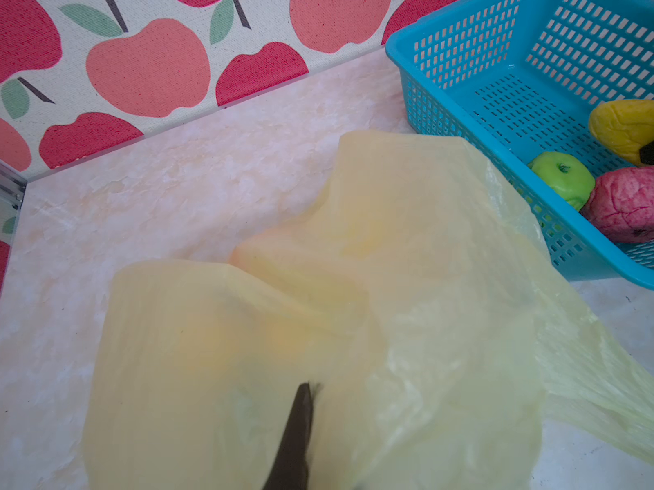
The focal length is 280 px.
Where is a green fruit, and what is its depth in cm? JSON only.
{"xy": [561, 170], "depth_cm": 26.6}
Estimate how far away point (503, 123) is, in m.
0.38
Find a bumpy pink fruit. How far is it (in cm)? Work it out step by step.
Location: (632, 208)
Opposite edges: (629, 168), (635, 243)
Span in pixels = √((635 - 629)² + (243 - 168)²) = 75 px
Real span ≈ 6.6 cm
Distance from the camera = focal length · real span / span in pixels = 280 · 6.6 / 75 = 24.6 cm
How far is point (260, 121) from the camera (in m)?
0.47
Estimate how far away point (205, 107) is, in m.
0.53
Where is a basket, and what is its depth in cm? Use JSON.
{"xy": [509, 68], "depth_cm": 42.5}
